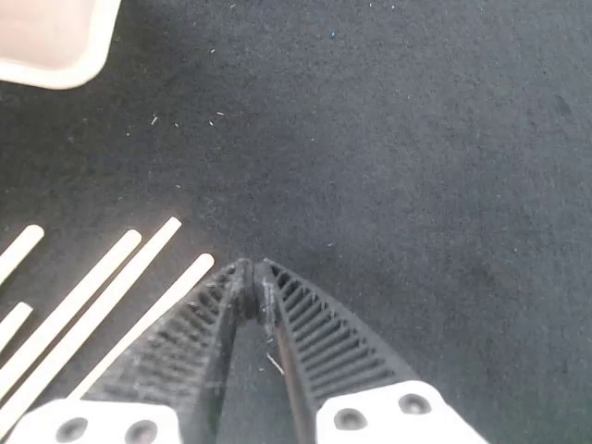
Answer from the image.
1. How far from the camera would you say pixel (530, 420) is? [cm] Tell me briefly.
Along the camera's viewing axis, pixel (530, 420) is 16.1cm out.
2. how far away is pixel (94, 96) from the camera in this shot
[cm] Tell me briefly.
The distance between the lens and pixel (94, 96) is 16.4cm.
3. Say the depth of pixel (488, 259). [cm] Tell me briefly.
The depth of pixel (488, 259) is 17.5cm.
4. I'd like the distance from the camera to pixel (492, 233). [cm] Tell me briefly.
In this image, the depth of pixel (492, 233) is roughly 17.9cm.
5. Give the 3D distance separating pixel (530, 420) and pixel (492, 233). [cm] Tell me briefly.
Pixel (530, 420) and pixel (492, 233) are 7.3cm apart.
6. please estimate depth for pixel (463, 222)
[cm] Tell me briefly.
The photo places pixel (463, 222) at a depth of 17.8cm.
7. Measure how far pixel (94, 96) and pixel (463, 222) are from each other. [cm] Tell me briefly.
Taking depth into account, pixel (94, 96) and pixel (463, 222) are 15.8cm apart.
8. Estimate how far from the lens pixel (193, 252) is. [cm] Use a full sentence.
From where the picture was taken, pixel (193, 252) is about 15.5cm away.
